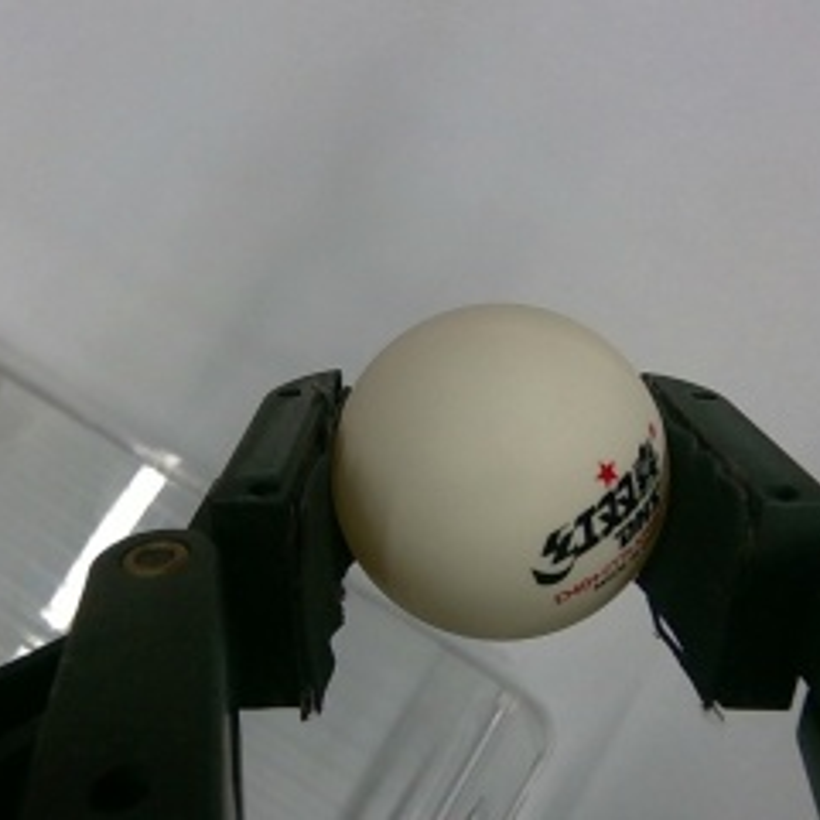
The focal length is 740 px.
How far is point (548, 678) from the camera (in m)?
0.259
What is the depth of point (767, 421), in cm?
26.8
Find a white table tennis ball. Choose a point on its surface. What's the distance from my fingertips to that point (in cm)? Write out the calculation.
Where the fingertips would meet: at (483, 459), depth ~ 11.4 cm
White table tennis ball: at (500, 469), depth ~ 8.0 cm
Forward = object depth - fingertip depth = 8.0 - 11.4 = -3.4 cm
Right of the fingertips ~ -0.1 cm
Down from the fingertips ~ -0.1 cm
Distance = sqrt(forward**2 + right**2 + down**2) = sqrt((-3.4)**2 + (-0.1)**2 + (-0.1)**2) = 3.4 cm
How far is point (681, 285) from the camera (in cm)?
27.6
